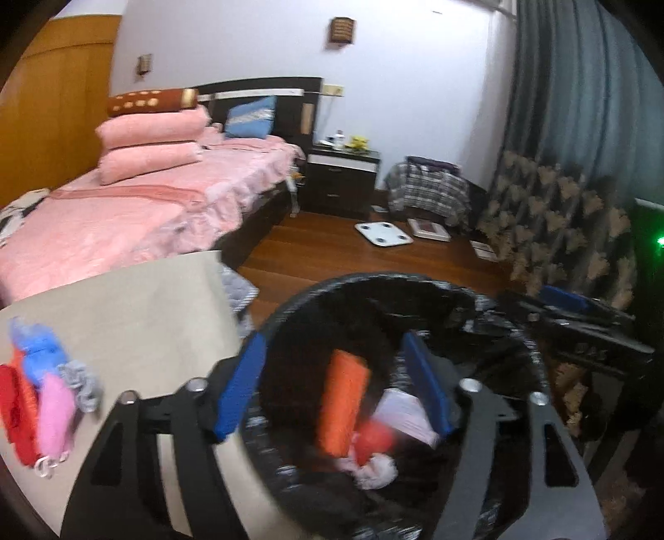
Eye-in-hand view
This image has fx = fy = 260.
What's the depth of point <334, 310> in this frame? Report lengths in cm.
33.0 centimetres

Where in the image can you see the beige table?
<137, 316>

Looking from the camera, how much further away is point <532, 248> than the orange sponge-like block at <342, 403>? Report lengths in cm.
82.6 centimetres

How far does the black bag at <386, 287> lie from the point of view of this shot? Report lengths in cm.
35.4 centimetres

